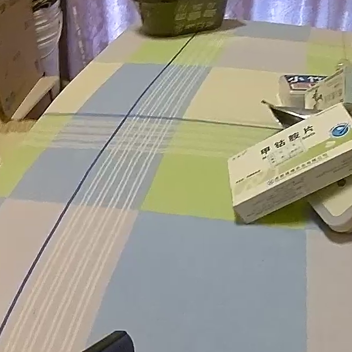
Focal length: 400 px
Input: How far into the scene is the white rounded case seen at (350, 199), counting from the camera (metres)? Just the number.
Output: 0.306
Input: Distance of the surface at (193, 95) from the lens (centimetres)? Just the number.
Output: 54.6
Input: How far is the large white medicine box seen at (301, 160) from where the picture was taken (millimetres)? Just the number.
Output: 318
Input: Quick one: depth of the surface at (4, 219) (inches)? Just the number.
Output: 14.7
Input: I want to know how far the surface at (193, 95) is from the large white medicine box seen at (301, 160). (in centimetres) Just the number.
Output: 26.0
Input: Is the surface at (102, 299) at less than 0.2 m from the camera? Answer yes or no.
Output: no
